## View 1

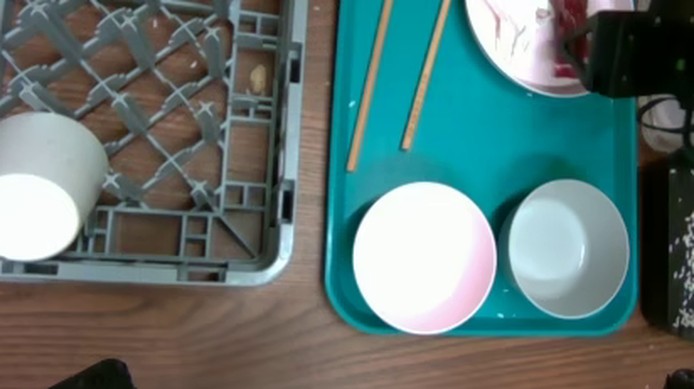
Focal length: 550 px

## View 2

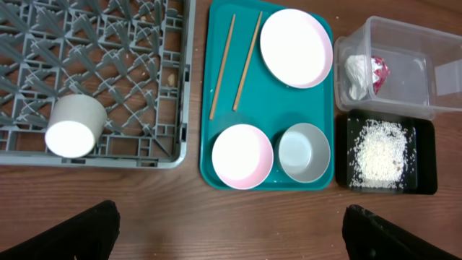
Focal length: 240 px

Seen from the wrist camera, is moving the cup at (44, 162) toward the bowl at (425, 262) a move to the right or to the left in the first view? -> Right
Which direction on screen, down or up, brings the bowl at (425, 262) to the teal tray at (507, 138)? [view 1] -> Up
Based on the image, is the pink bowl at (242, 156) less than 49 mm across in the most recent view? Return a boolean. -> False
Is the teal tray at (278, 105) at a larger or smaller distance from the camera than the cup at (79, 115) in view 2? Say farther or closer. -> Farther
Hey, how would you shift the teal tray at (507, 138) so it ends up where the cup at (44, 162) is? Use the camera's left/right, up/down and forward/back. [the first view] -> Left by 312 mm, then down by 35 mm, then back by 201 mm
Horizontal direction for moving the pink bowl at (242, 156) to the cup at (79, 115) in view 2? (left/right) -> Left
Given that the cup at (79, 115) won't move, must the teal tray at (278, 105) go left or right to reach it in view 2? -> Left
